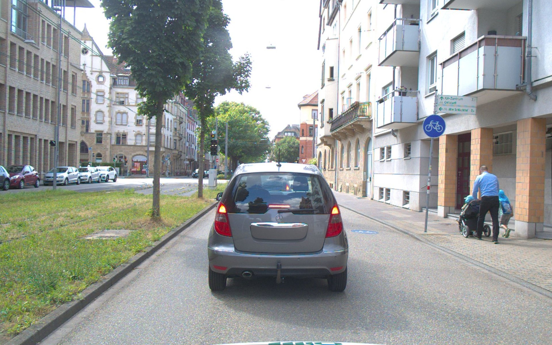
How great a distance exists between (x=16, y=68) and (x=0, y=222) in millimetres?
29954

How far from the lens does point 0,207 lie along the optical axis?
15.9m

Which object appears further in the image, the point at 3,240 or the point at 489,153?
the point at 489,153

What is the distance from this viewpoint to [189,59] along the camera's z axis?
12.5m

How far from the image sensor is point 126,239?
9130mm

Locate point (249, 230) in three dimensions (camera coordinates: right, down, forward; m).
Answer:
(-0.36, 0.68, 5.45)

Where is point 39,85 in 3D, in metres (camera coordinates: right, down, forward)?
(-21.01, -7.02, 40.47)

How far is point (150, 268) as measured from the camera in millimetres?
7084

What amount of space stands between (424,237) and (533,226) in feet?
8.44

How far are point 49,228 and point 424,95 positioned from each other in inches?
564

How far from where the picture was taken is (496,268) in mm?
7980

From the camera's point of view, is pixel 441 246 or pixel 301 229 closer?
pixel 301 229

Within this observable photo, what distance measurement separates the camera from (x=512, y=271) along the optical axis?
7.78 metres

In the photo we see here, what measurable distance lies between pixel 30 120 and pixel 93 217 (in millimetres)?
30127

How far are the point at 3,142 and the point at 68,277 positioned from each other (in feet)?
114

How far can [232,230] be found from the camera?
5507 mm

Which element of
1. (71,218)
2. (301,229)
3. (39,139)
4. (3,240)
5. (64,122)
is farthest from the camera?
(64,122)

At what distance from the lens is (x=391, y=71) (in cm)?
2363

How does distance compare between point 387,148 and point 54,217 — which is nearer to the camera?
point 54,217

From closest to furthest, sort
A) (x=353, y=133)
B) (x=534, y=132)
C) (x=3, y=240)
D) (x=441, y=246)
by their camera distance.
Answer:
(x=3, y=240)
(x=441, y=246)
(x=534, y=132)
(x=353, y=133)

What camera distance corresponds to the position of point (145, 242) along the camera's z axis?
28.6 ft

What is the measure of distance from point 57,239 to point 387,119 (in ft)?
48.2

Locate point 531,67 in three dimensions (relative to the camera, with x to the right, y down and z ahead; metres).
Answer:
(5.97, -2.33, 11.06)
